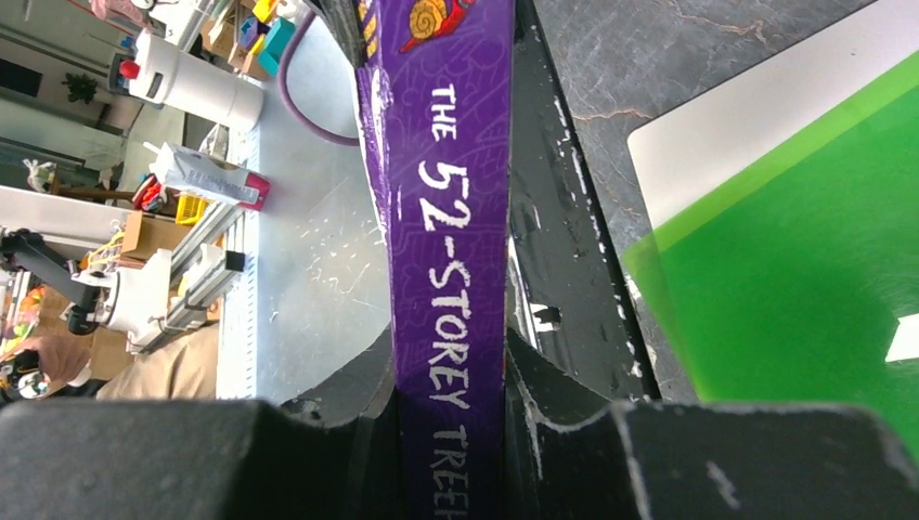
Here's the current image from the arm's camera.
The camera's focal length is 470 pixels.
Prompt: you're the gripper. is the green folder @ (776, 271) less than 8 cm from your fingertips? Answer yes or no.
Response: no

